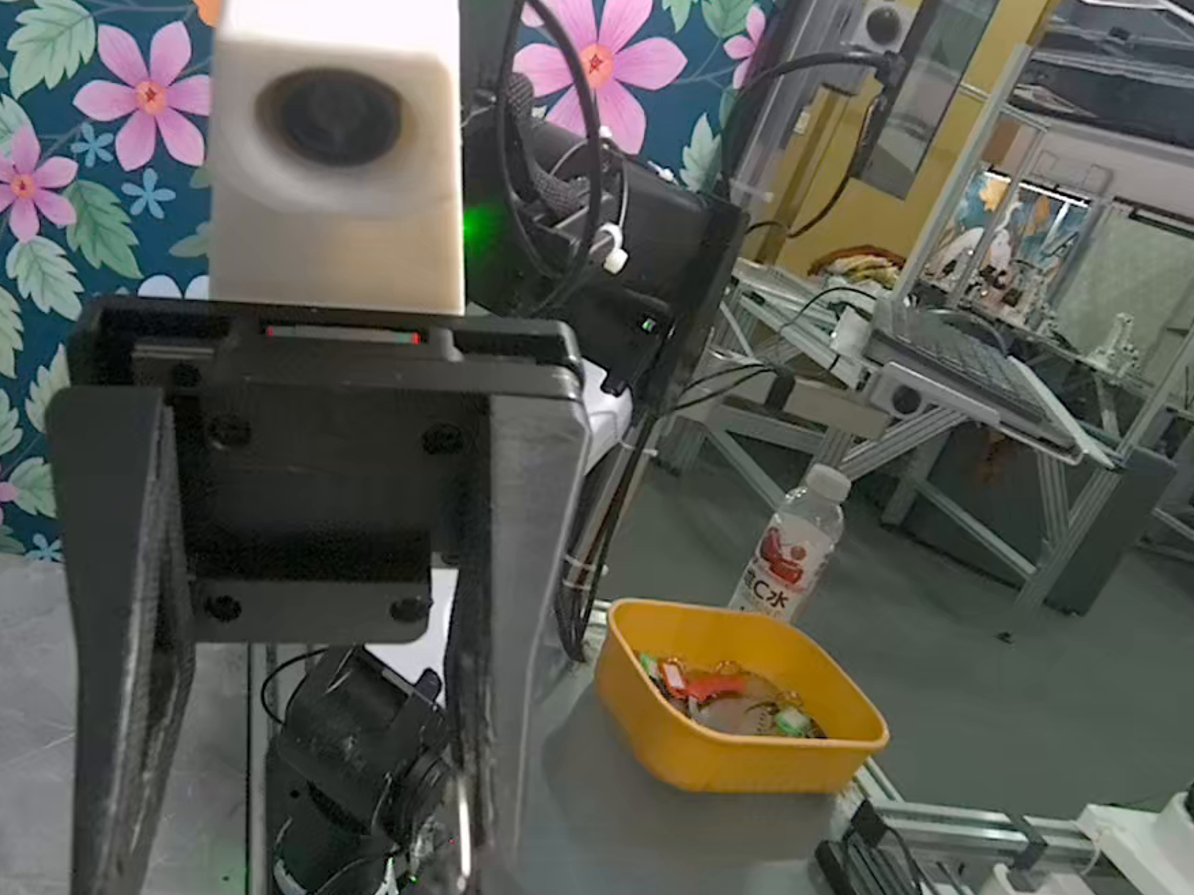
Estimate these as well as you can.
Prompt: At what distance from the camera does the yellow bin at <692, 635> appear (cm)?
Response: 85.4 centimeters.

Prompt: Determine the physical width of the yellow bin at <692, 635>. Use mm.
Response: 259 millimeters.

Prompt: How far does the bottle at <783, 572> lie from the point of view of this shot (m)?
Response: 0.923 meters.

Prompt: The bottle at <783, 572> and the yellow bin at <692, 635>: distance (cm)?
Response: 13.5 centimeters.

